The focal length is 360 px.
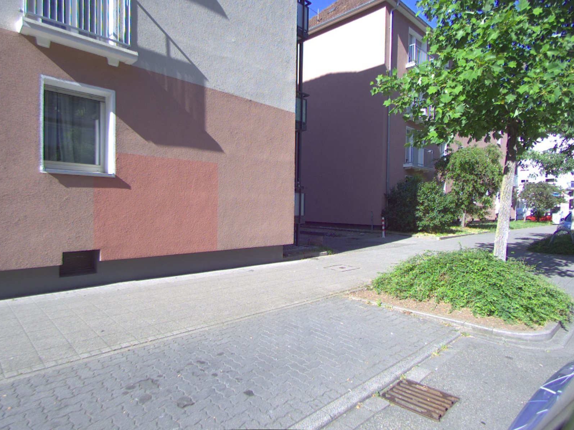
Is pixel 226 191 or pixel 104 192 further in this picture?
pixel 226 191

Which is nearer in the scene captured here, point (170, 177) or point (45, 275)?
point (45, 275)

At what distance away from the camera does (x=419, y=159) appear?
2310 centimetres

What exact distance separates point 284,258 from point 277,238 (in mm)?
698

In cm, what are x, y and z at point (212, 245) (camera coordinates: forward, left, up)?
(739, 157, -62)

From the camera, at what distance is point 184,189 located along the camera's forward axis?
272 inches

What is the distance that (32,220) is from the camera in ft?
16.6

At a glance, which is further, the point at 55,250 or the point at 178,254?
the point at 178,254

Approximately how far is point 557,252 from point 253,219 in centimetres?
1110

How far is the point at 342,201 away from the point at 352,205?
2.21 ft

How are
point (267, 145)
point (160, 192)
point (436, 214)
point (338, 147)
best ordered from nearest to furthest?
point (160, 192)
point (267, 145)
point (436, 214)
point (338, 147)

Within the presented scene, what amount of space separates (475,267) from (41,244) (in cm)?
676

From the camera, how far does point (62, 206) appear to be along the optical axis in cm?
535

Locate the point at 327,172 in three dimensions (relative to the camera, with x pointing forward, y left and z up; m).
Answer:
(21.86, -2.46, 2.50)

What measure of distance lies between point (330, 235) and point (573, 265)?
886 centimetres

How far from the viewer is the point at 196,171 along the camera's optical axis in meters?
7.08

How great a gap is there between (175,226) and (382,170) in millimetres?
14719

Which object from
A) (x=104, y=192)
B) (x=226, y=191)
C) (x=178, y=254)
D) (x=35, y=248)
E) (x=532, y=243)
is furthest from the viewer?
(x=532, y=243)

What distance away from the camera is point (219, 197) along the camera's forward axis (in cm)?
748

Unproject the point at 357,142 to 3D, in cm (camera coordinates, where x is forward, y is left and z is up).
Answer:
(2039, -397, 393)

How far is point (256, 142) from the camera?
8.20 metres

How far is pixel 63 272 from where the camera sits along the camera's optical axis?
5.66 m

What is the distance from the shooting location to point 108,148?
602cm
